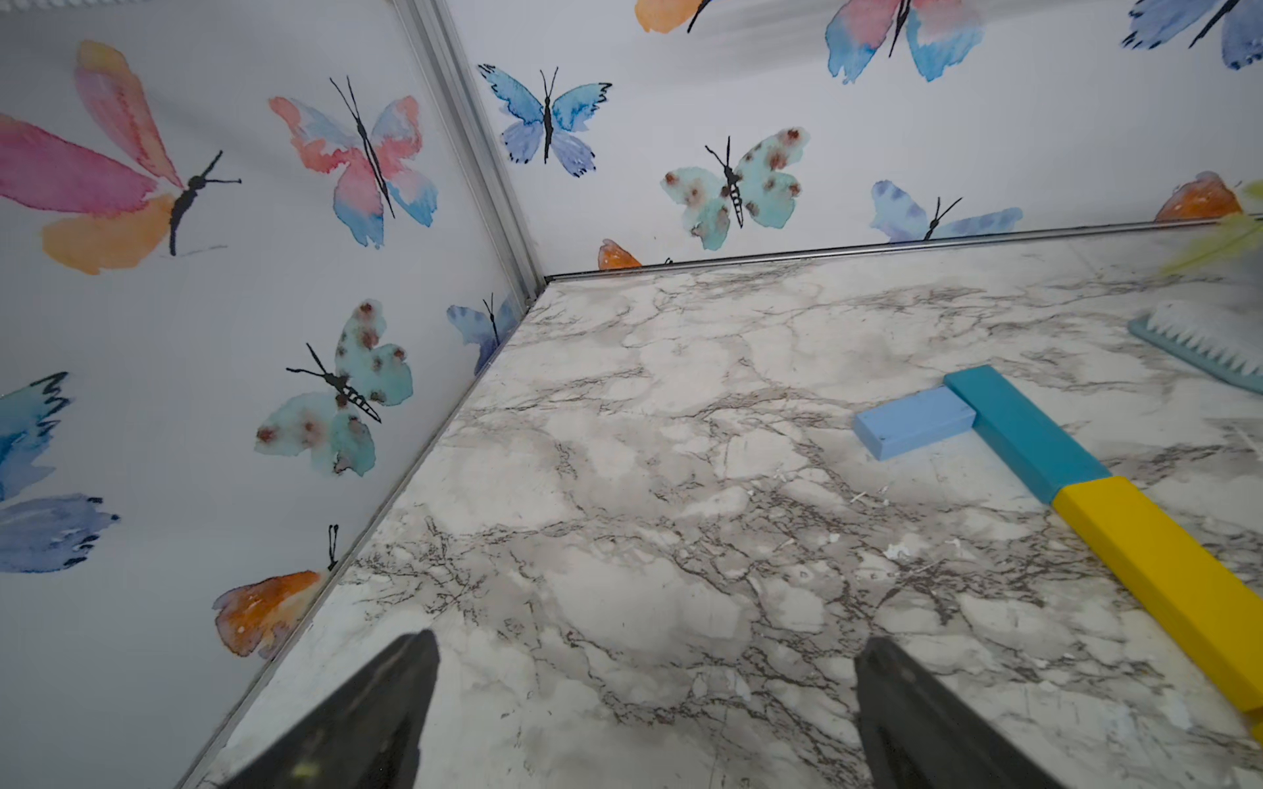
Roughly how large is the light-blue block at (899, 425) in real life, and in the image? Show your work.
True size ≈ 6.5 cm
Opposite edges: (861, 439), (966, 403)
Size in the image = √((966 − 861)² + (439 − 403)²) = 111 px
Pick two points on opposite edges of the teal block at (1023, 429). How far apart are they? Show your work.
True size ≈ 3.4 cm
Opposite edges: (1000, 456), (1040, 411)
Size in the image = √((1040 − 1000)² + (456 − 411)²) = 60 px
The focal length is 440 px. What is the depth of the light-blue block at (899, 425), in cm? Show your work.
Distance from the camera = focal length × true size ÷ size in the image = 440 × 6.5 ÷ 111 = 25.8 cm
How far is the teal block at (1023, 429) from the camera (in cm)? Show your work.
Distance from the camera = focal length × true size ÷ size in the image = 440 × 3.4 ÷ 60 = 24.9 cm
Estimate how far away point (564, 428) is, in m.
0.356
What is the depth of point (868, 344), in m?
0.349
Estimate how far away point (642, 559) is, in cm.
26.1
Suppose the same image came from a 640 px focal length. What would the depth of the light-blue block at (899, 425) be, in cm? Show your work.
Distance from the camera = focal length × true size ÷ size in the image = 640 × 6.5 ÷ 111 = 37.5 cm
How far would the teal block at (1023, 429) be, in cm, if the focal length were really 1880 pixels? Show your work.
Distance from the camera = focal length × true size ÷ size in the image = 1880 × 3.4 ÷ 60 = 106.5 cm
